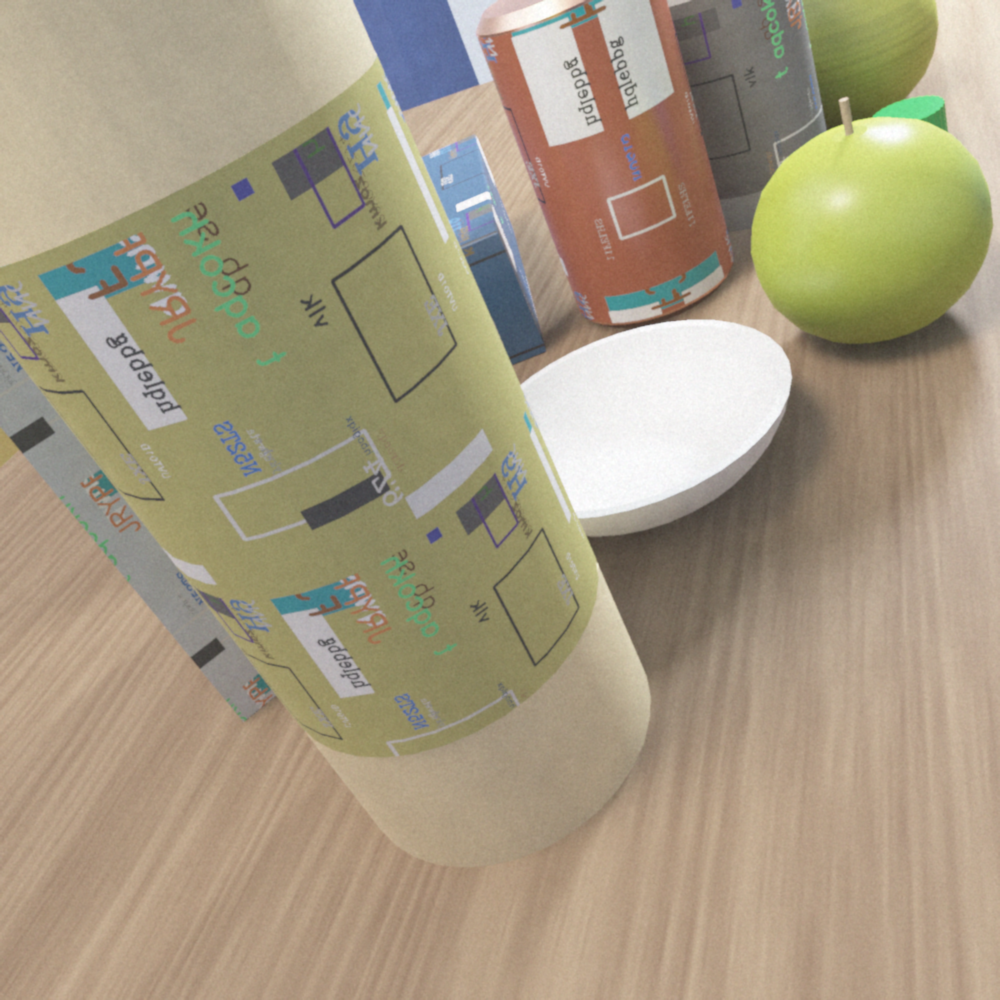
The distance of the bowl at x=658, y=419 from the can at x=611, y=152 is about 0.10m.
Along the optical axis, the can at x=611, y=152 lies beyond point x=858, y=319 by 0.05m.
Comparing point x=224, y=259 with the bowl at x=658, y=419, the nearer to the camera is point x=224, y=259.
The z-distance from the camera to point x=534, y=66 is 0.32m.
